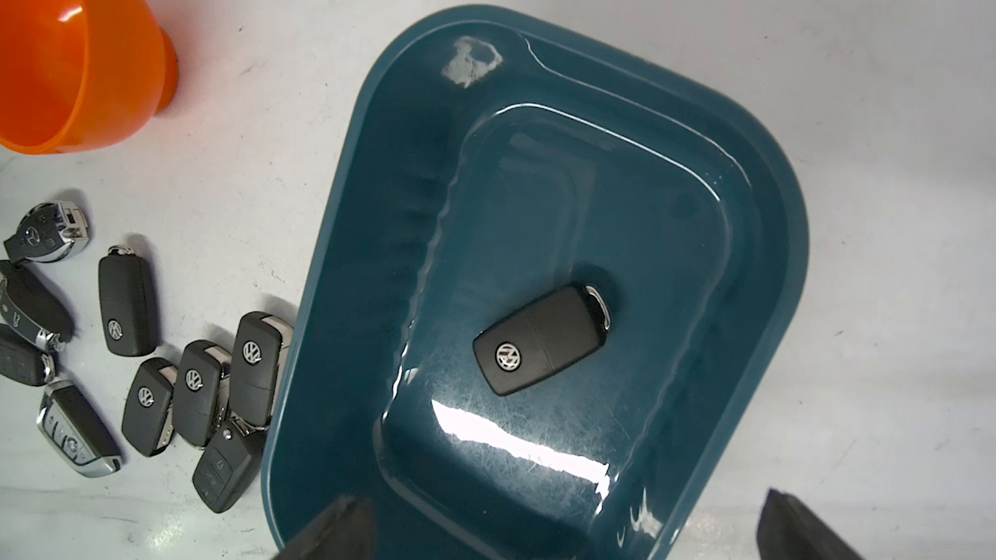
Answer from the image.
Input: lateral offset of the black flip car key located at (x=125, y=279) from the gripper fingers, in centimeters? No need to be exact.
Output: Left by 29 cm.
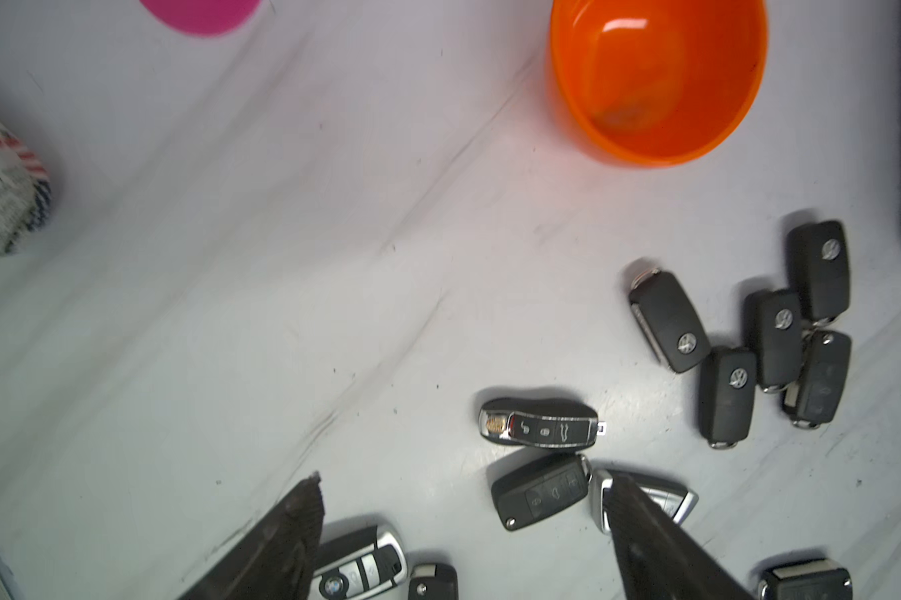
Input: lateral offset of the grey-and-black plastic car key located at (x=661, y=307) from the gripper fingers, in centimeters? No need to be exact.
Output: Right by 13 cm.
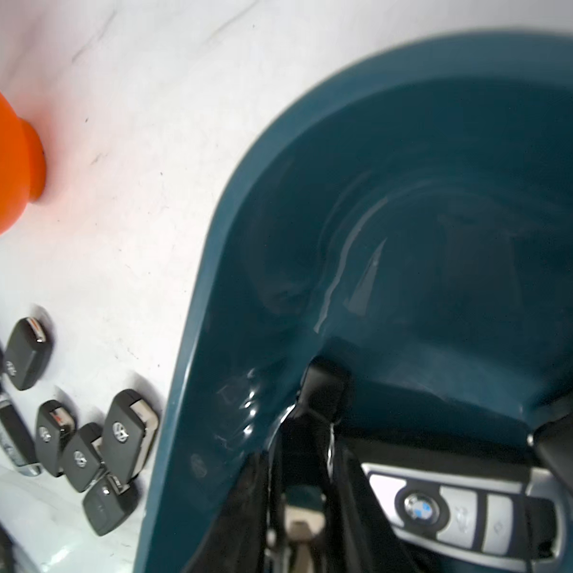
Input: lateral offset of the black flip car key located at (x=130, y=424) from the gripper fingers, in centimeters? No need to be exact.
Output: Left by 11 cm.
